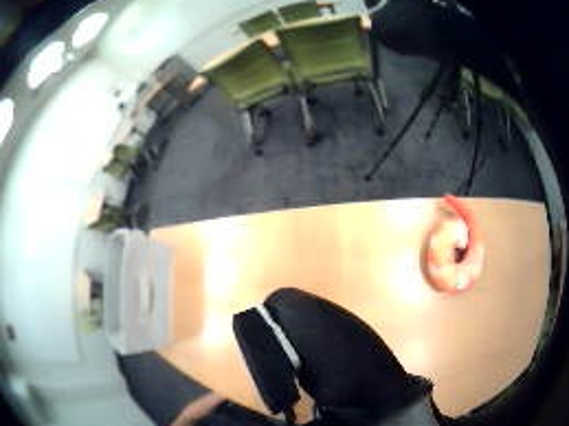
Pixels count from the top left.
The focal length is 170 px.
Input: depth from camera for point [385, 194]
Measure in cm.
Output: 99.1 cm
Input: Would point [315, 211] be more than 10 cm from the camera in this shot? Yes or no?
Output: yes
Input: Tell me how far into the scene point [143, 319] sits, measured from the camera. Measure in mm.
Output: 300 mm
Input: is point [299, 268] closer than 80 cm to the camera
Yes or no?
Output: yes
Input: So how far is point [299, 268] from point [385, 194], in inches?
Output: 35.8 in
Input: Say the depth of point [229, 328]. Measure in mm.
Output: 332 mm
